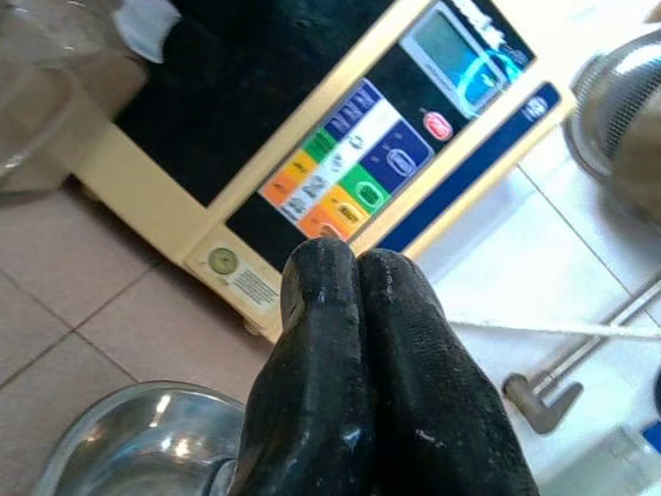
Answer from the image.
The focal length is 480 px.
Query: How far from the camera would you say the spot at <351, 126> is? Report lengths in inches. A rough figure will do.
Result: 12in
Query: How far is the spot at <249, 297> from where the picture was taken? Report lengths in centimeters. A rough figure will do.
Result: 33cm
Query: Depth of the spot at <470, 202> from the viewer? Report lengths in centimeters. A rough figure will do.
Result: 33cm
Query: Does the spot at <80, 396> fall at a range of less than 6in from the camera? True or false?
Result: false
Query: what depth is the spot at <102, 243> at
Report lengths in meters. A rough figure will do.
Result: 0.31m
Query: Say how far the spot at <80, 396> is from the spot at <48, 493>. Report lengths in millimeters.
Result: 56mm
